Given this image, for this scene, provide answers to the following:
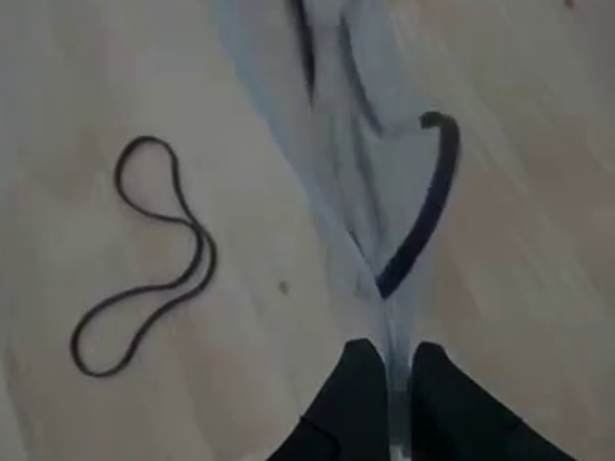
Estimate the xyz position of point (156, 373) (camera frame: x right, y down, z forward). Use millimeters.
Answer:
(-68, 65, 267)

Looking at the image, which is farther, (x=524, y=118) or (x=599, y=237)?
(x=524, y=118)

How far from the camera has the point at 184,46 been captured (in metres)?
0.307

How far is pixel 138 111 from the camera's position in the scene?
0.999ft

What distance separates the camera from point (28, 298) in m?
0.294

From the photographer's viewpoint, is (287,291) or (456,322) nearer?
(456,322)

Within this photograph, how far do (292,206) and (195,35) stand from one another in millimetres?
106

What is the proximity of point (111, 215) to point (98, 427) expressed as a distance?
100 millimetres

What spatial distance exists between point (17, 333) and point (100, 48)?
151 millimetres

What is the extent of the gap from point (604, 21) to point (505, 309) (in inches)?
5.13

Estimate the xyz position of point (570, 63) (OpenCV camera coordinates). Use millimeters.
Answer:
(111, -70, 253)

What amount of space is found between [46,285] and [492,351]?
0.693 ft

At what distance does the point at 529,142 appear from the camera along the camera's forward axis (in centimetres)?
24.9

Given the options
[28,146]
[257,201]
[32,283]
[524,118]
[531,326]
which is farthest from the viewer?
[28,146]

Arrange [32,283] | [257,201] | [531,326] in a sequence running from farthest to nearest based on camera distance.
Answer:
1. [32,283]
2. [257,201]
3. [531,326]

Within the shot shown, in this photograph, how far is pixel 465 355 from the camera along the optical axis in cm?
23.5

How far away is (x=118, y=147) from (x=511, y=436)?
0.890 ft

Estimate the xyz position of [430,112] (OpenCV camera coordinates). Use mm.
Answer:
(54, -51, 265)

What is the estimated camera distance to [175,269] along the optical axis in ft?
0.911

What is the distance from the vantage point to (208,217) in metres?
0.280

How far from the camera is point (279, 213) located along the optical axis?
0.271 m

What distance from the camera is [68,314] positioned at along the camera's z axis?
0.286 metres

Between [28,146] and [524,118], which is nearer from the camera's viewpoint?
[524,118]
